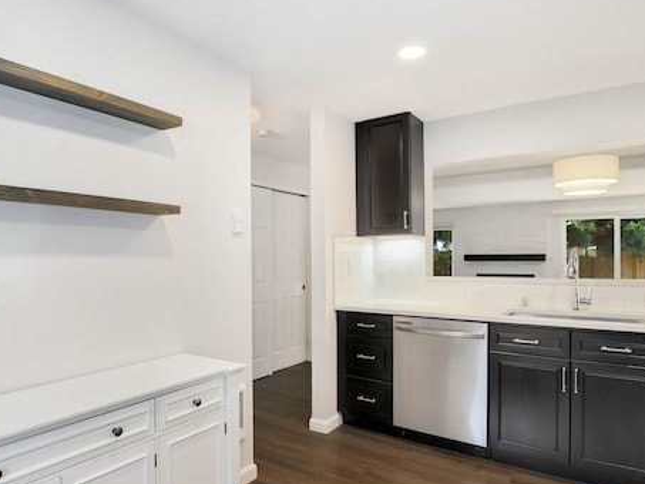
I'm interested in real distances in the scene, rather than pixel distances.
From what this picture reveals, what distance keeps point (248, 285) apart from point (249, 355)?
421 mm

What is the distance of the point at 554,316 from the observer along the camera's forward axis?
11.2 ft

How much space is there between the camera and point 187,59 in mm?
2312

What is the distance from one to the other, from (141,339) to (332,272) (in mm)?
1874

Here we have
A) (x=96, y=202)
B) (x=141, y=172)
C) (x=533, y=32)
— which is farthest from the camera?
(x=533, y=32)

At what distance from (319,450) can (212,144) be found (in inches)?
87.4

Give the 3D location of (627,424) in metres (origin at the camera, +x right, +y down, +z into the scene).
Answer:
(1.73, 1.05, 2.76)

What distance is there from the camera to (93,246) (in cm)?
183

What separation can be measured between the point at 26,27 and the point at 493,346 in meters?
3.12

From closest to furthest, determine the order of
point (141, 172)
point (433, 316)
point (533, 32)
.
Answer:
point (141, 172)
point (533, 32)
point (433, 316)

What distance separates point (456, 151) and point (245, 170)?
6.61 feet

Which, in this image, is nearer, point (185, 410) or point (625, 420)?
point (185, 410)

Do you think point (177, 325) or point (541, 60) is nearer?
point (177, 325)

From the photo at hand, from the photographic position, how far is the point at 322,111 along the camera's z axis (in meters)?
3.50

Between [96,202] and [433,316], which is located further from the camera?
[433,316]

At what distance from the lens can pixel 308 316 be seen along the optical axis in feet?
19.5

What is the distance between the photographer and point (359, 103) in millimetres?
3442

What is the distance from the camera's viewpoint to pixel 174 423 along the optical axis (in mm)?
1732

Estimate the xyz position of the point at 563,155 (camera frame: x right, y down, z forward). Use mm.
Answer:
(1799, -652, 3576)

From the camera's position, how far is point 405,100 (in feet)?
11.3

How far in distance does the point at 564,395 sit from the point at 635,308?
3.05 ft

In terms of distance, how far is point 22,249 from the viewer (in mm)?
1576

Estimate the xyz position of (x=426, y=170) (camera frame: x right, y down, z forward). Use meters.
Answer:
(0.89, -0.63, 4.03)
